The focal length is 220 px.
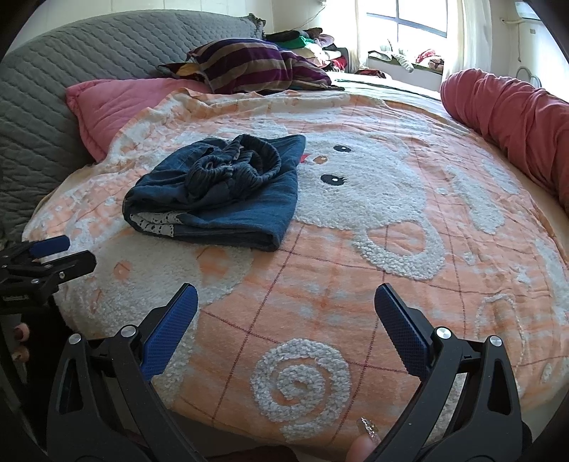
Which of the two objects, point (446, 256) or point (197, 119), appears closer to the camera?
point (446, 256)

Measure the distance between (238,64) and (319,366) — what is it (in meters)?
0.819

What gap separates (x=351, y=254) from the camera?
0.180 m

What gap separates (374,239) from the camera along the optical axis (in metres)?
0.190

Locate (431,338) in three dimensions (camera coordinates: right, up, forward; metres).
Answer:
(0.056, -0.042, 0.061)

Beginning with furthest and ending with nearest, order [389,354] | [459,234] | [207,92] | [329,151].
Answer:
1. [207,92]
2. [329,151]
3. [459,234]
4. [389,354]

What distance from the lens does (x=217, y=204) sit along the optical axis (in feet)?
0.712

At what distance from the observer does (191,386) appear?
0.115 metres

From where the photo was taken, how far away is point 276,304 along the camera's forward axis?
0.496ft

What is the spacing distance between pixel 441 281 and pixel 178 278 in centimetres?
23.0

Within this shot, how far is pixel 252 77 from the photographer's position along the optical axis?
2.056 feet

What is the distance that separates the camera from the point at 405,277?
156 mm

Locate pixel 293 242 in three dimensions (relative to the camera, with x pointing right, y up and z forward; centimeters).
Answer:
(0.9, -1.4, 19.4)

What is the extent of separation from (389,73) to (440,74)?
73.7 centimetres

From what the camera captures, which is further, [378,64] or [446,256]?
[378,64]

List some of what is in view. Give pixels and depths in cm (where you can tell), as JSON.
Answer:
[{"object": "grey quilted headboard", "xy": [71, 71]}, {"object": "bed", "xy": [391, 284]}, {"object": "striped cushion", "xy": [256, 64], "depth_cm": 60.9}]

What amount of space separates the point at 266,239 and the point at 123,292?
14.7cm

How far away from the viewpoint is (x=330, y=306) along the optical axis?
0.481 feet
